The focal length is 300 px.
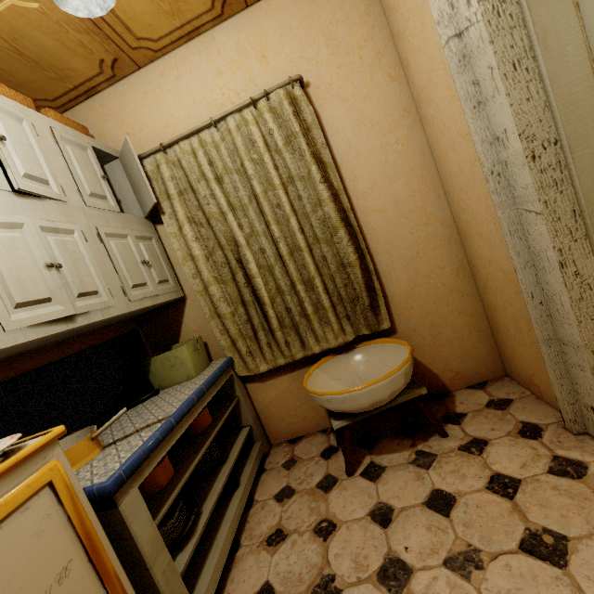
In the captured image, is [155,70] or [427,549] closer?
[427,549]

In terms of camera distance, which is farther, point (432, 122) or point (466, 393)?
point (466, 393)

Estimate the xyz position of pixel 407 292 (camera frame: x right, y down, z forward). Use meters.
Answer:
(0.78, -0.03, 2.08)

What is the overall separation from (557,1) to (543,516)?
74.4 inches

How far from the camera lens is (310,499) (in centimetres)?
168

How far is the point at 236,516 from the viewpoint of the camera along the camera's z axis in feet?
5.30

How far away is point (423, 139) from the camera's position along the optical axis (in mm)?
1931

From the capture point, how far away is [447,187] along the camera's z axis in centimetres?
189

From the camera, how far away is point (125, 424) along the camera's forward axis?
61.2 inches

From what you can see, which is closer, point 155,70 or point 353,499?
point 353,499

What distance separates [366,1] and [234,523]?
3158 mm

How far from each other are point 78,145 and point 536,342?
2780mm

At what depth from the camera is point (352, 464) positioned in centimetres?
173

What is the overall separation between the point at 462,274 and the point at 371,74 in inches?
56.5

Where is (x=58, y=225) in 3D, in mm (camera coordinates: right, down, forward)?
(-1108, -335, 1383)

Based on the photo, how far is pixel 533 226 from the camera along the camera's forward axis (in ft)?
4.10

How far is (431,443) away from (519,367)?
29.4 inches

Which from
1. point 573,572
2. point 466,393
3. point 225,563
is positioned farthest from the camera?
point 466,393

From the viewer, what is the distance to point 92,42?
1763mm

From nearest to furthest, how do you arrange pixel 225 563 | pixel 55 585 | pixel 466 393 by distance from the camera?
pixel 55 585 → pixel 225 563 → pixel 466 393

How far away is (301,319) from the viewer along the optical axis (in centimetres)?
211

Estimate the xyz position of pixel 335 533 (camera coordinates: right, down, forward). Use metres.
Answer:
(0.18, 1.13, 1.42)

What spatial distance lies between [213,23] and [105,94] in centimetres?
91
